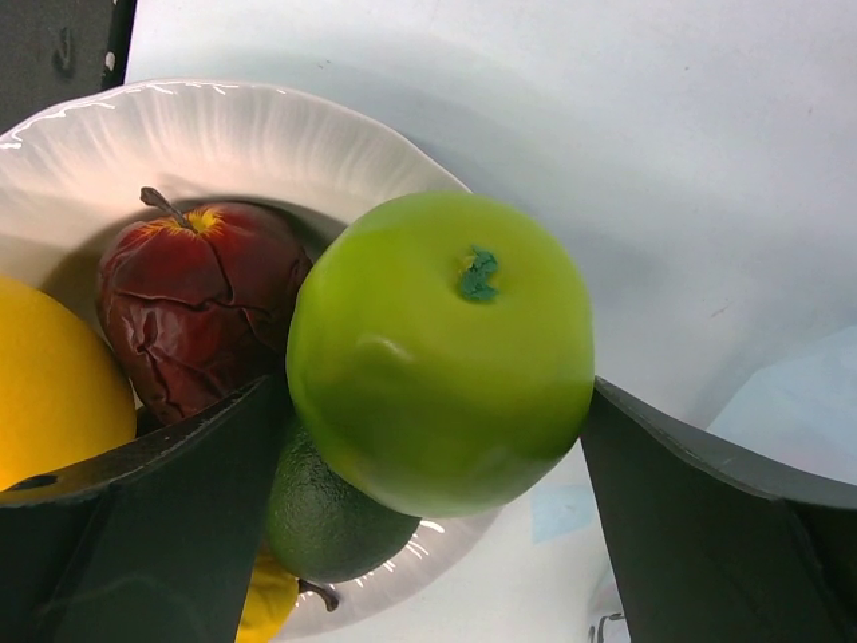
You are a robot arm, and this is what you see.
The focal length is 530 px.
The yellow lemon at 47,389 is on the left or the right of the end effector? left
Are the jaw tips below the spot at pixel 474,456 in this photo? no
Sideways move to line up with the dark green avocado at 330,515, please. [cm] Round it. left by 3
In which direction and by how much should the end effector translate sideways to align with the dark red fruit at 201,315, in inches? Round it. left by 2
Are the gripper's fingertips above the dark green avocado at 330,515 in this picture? yes
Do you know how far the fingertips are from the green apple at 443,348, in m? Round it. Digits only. 0.05
